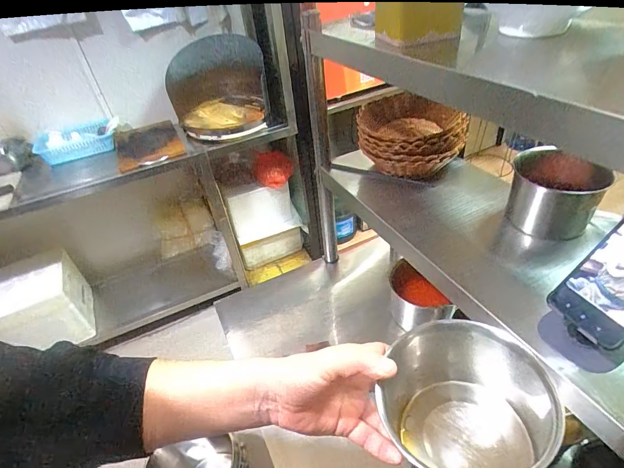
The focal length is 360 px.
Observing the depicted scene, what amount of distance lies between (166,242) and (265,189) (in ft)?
2.16

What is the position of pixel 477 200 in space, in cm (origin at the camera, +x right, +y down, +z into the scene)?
(30.5, -6.1, 67.0)

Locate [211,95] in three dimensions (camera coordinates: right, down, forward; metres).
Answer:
(-0.485, -0.664, 1.747)

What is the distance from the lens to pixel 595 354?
413 mm

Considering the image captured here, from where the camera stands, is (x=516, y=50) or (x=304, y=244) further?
(x=304, y=244)

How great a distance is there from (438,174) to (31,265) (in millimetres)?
1791

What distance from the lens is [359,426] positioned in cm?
37.4

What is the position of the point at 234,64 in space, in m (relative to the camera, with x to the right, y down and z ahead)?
(-0.280, -0.614, 1.317)

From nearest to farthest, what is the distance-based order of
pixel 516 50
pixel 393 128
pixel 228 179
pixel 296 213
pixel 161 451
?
pixel 516 50 → pixel 393 128 → pixel 161 451 → pixel 228 179 → pixel 296 213

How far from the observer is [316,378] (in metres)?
0.33

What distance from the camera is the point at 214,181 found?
1731mm

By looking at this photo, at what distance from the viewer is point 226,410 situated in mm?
351

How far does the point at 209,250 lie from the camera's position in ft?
6.79

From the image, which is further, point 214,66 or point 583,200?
point 214,66

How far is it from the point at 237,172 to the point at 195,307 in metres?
0.76

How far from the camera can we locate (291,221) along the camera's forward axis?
6.883 feet

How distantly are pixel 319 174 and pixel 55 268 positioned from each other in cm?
148.8

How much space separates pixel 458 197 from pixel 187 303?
156.4 cm

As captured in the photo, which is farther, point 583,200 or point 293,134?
point 293,134

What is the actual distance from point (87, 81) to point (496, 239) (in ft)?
5.51

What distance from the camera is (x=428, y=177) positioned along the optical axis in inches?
28.81

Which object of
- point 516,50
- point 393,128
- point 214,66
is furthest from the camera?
point 214,66

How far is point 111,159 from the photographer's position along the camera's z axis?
1.49m
